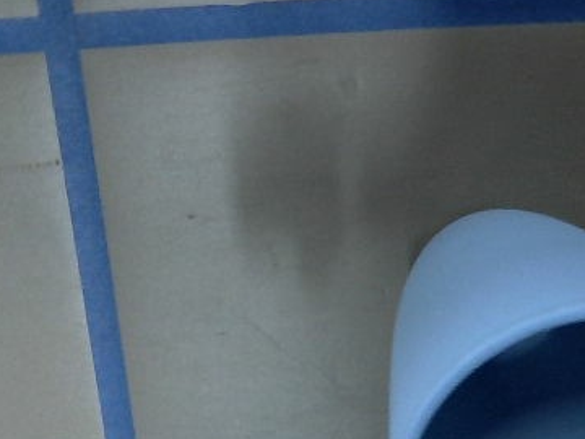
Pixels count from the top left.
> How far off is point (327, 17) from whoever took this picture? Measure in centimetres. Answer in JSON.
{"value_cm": 21.3}
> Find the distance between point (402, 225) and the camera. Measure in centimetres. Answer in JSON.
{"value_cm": 23.0}
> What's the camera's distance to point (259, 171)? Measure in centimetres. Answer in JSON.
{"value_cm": 22.8}
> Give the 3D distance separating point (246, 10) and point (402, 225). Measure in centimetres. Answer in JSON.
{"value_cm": 7.9}
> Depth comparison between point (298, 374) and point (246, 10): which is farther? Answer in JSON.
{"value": "point (298, 374)"}
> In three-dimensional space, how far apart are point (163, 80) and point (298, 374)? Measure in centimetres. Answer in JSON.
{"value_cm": 10.3}
